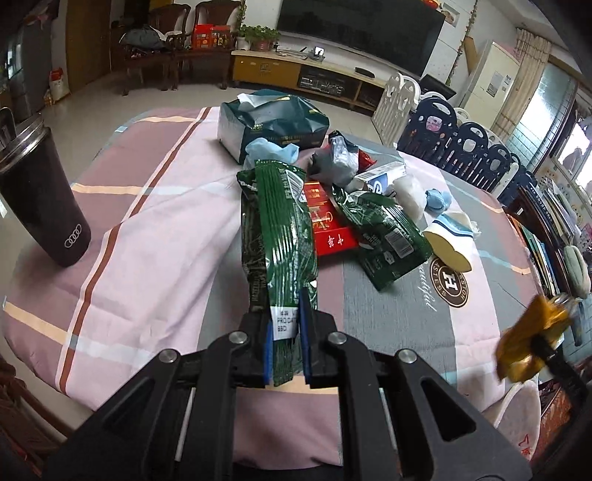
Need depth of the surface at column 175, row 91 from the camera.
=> It's about 67 in away.
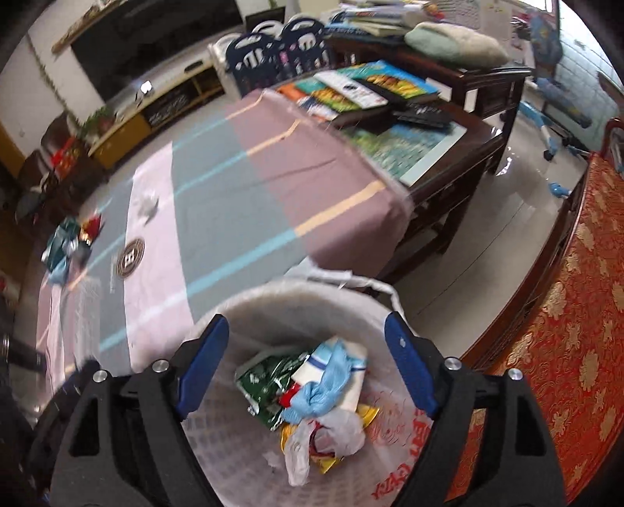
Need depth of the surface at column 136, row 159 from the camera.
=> It's about 67 in away.
